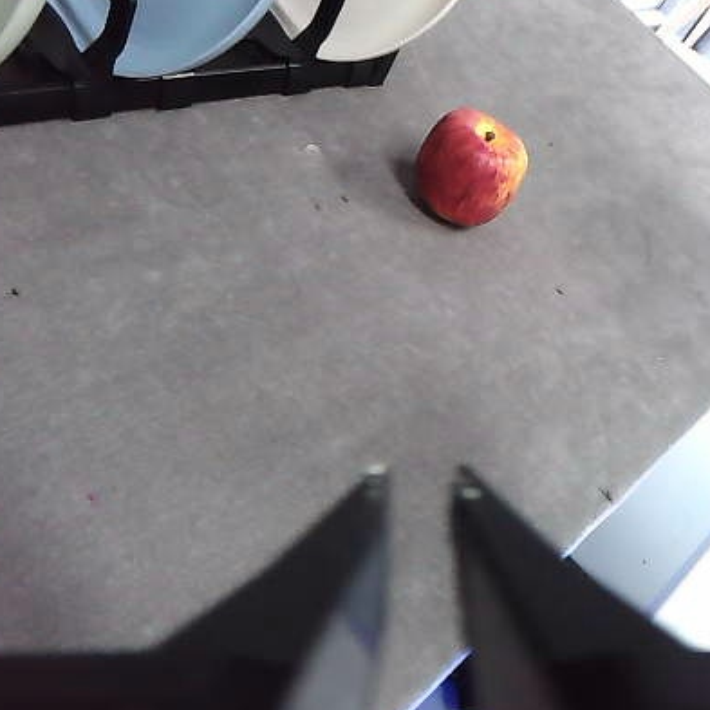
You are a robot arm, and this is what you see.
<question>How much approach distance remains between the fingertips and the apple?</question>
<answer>430 mm.</answer>
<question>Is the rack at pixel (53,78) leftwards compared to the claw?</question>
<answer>Yep.</answer>
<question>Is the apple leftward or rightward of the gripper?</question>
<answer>Right.</answer>
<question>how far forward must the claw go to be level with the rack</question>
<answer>384 mm.</answer>
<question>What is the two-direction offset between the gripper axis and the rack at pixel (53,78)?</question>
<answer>Left: 211 mm; up: 40 mm.</answer>
